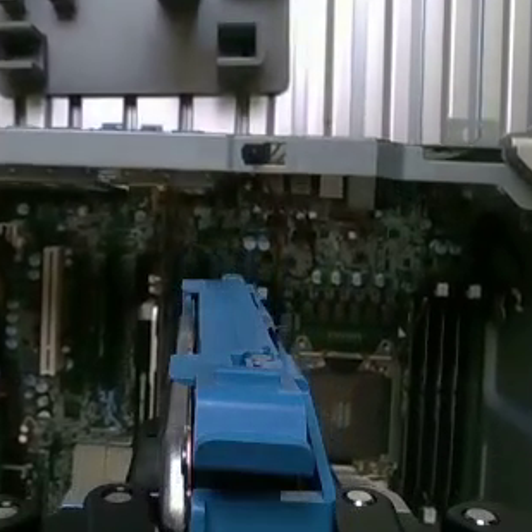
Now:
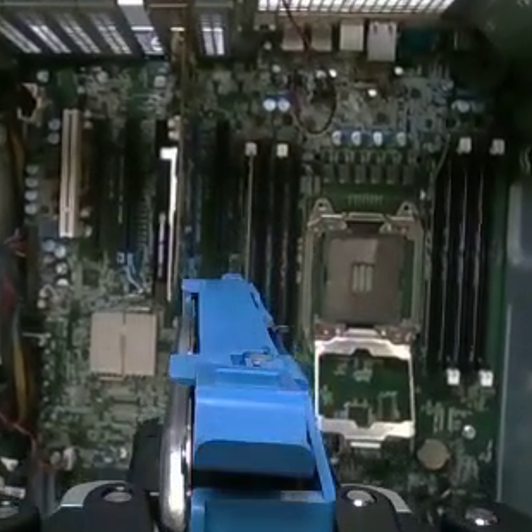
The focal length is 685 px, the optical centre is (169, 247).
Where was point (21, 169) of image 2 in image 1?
[1, 305]
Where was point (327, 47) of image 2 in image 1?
[307, 191]
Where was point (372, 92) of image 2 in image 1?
[352, 233]
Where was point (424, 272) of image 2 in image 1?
[401, 409]
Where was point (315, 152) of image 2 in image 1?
[295, 289]
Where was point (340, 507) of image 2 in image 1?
on the gripper
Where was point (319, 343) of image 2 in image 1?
hidden
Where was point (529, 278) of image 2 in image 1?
[503, 423]
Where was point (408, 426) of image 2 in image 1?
out of view
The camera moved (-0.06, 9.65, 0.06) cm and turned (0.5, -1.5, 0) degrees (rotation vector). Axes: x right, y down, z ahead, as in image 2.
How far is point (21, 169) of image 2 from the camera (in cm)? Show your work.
Same point in image 1: (1, 305)
Lens distortion: small
Without the rotation = (1, 305) rotated by (-0.5, 1.5, 0) degrees = (20, 311)
Shift in y = 311 − 169 = 142 px
Pixels from centre = 311 − 247 = 64 px
Depth = (focal length × move down − pixels from centre × move ahead) ÷ shift = (685 × 9.65 − 64 × 0.06) ÷ 142 = (6610.25 − 3.84) ÷ 142 = 6606.41 ÷ 142 = 46.5 cm
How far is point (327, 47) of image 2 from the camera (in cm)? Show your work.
Same point in image 1: (307, 191)
Lens distortion: small
Without the rotation = (307, 191) rotated by (-0.5, 1.5, 0) degrees = (326, 197)
Shift in y = 197 − 47 = 150 px
Pixels from centre = 197 − 247 = -50 px
Depth = (focal length × move down − pixels from centre × move ahead) ÷ shift = (685 × 9.65 − (-50) × 0.06) ÷ 150 = (6610.25 − (-3)) ÷ 150 = 6613.25 ÷ 150 = 44.1 cm
